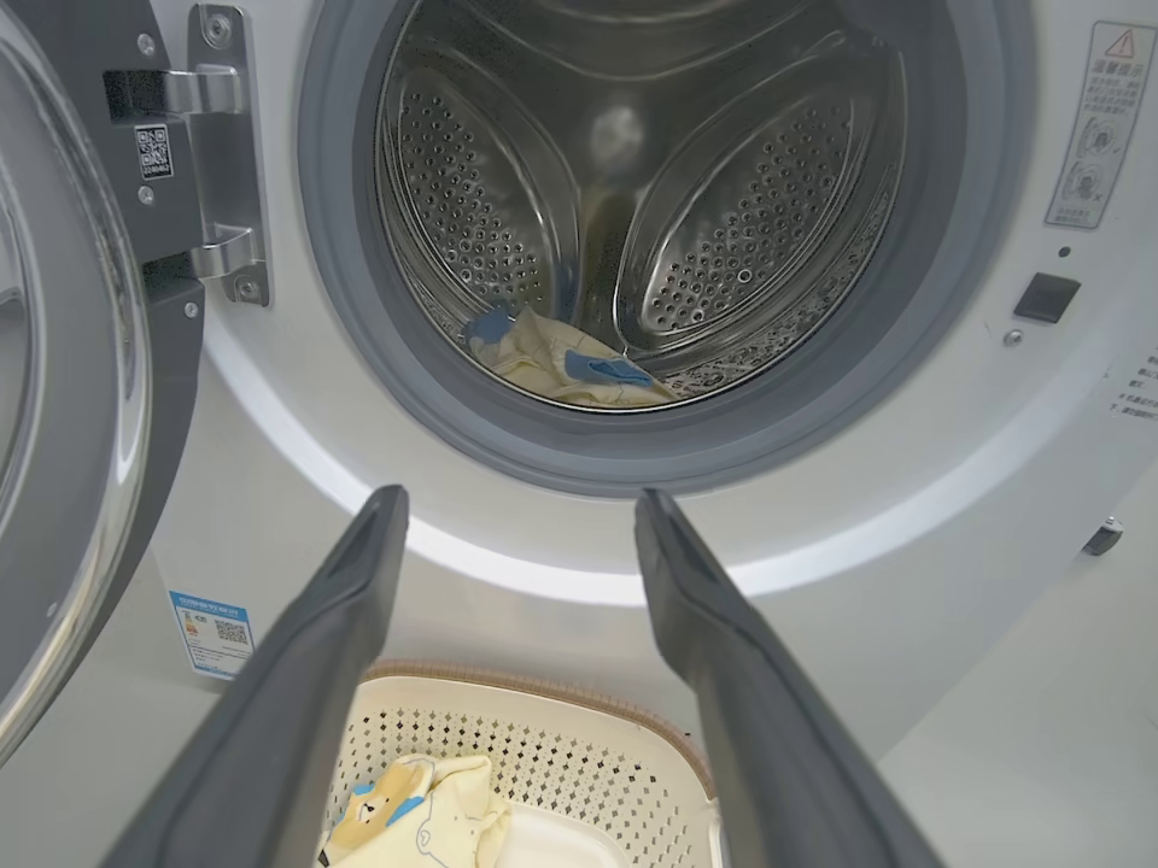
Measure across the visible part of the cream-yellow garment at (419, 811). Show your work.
Actual size ≈ 12.6 cm
Edge pixels: (345, 811), (509, 811)
Size in the image = 509 − 345 = 164 px
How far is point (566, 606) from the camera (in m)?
0.40
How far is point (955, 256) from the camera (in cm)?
26.7
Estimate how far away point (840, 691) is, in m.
0.44
